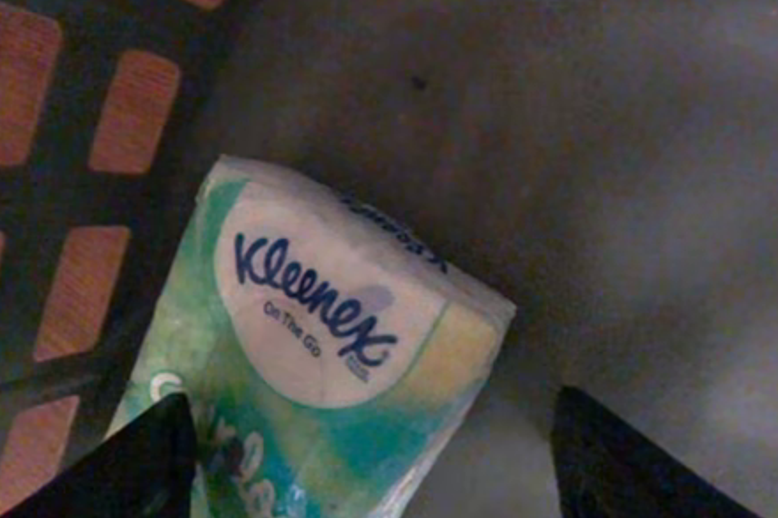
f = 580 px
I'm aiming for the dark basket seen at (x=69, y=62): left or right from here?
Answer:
left
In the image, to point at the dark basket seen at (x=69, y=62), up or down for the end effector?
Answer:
up
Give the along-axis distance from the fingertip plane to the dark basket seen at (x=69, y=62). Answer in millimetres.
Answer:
roughly 17 millimetres
